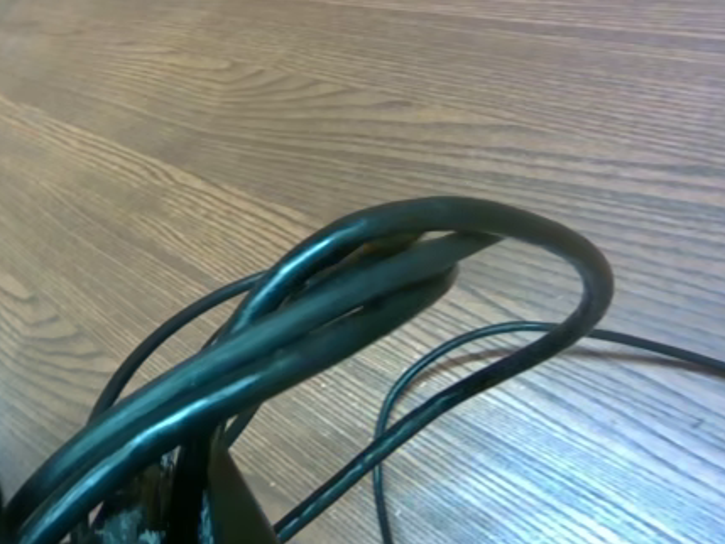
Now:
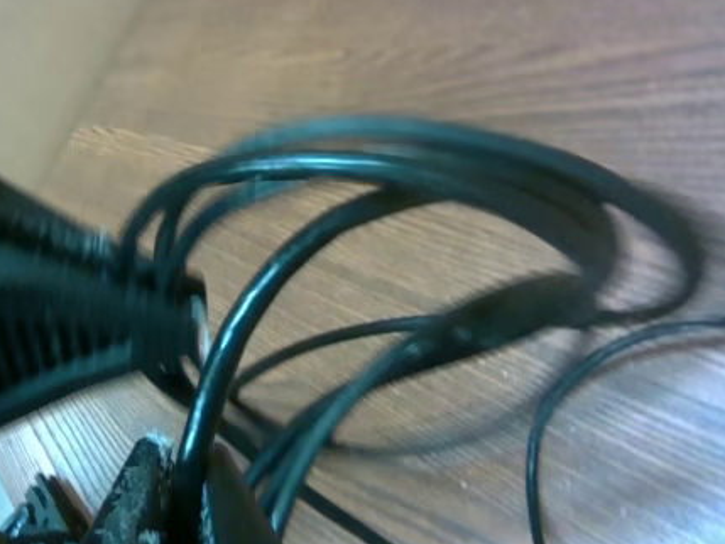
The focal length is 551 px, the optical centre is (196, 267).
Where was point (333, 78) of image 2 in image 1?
[215, 86]
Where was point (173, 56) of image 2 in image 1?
[61, 29]
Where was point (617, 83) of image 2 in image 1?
[448, 144]
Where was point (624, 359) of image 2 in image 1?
[418, 381]
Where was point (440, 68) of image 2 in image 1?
[310, 98]
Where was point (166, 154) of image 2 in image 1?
[36, 127]
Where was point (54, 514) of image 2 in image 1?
out of view
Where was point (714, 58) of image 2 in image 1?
[517, 139]
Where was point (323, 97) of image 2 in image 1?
[202, 102]
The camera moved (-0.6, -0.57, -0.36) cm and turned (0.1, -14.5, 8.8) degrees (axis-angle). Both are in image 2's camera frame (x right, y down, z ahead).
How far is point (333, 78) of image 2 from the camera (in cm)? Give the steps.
Same point in image 1: (215, 86)
Lens distortion: small
Without the rotation = (215, 86) rotated by (-0.1, 14.5, -8.8) degrees = (329, 69)
Parallax in y = 69 - 78 = -9 px, too small to triangulate
Depth ~ 49.8 cm
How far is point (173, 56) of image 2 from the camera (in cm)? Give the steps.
Same point in image 1: (61, 29)
Lens distortion: small
Without the rotation = (61, 29) rotated by (-0.1, 14.5, -8.8) degrees = (169, 51)
Parallax in y = 51 - 56 = -5 px, too small to triangulate
Depth ~ 73.8 cm
